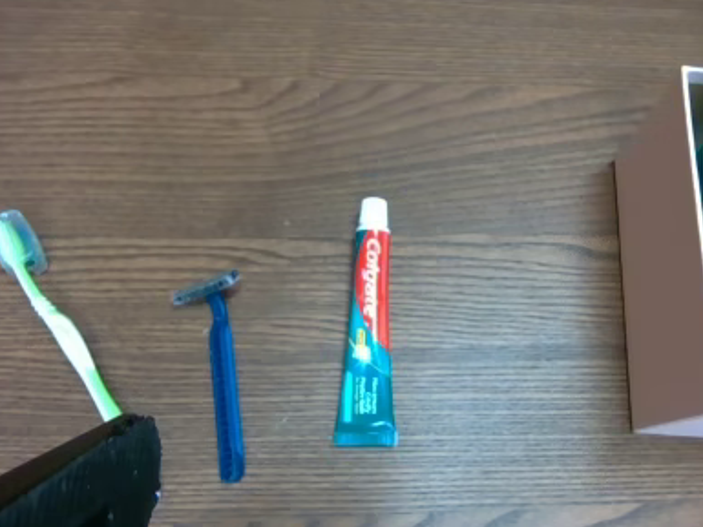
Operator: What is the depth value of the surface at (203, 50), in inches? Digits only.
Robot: 17.1
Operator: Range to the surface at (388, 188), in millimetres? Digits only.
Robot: 390
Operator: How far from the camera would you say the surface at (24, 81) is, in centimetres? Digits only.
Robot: 42.9
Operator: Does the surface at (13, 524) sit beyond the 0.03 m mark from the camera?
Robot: yes
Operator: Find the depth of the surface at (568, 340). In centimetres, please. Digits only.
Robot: 34.9
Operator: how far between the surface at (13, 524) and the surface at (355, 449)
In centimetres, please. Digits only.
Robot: 27.5
